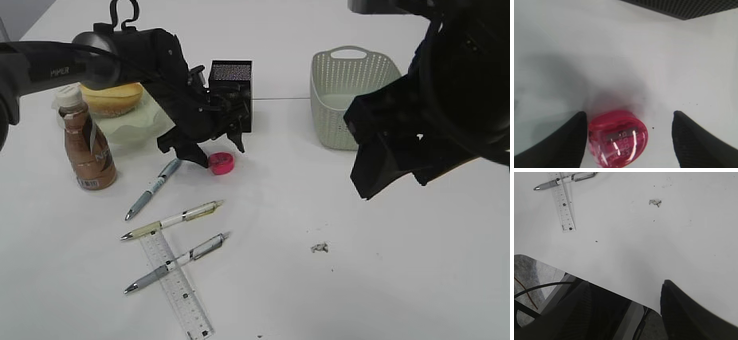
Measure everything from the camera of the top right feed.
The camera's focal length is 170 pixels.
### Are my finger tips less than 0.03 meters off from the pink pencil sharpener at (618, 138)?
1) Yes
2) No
1

